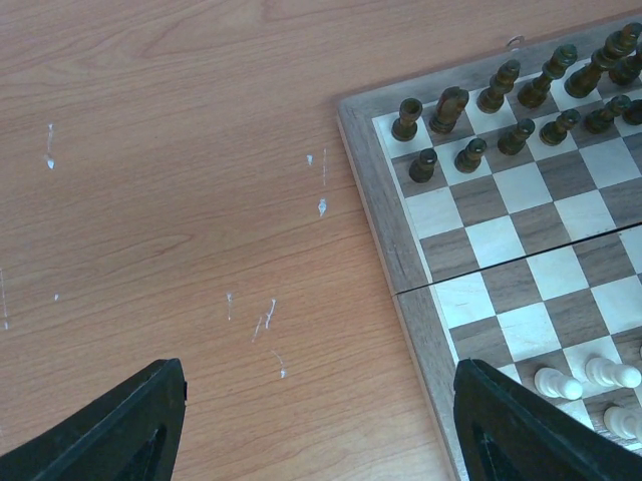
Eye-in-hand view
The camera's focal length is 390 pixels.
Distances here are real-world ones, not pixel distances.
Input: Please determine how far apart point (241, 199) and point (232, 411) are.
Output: That's roughly 5.8 inches.
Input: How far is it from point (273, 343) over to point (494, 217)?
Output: Looks like 6.6 inches.
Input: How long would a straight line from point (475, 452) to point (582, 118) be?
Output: Approximately 10.6 inches.
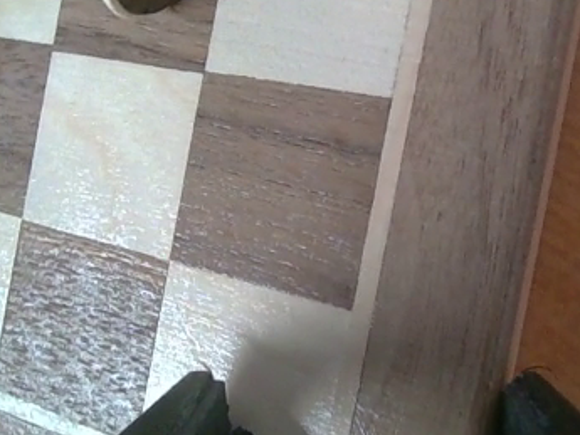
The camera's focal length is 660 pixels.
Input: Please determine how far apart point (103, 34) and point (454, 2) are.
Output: That's roughly 2.3 inches.
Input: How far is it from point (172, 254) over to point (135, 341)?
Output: Looks like 0.6 inches.
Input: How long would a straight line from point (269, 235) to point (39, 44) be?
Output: Approximately 2.2 inches.
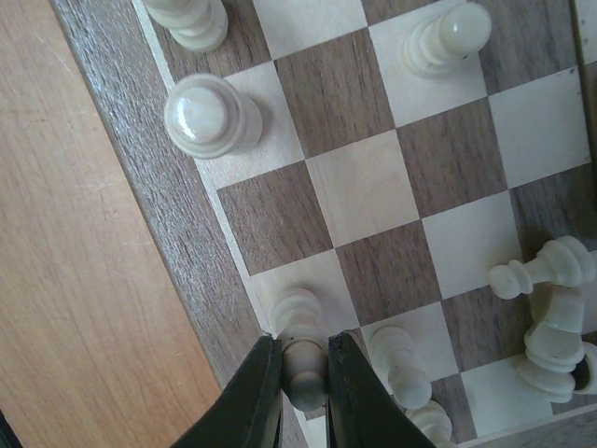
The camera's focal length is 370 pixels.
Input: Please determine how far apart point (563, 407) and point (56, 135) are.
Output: That's roughly 8.5 inches.
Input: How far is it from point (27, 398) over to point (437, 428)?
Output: Looks like 6.7 inches.
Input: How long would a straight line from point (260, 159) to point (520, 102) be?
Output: Approximately 3.2 inches.
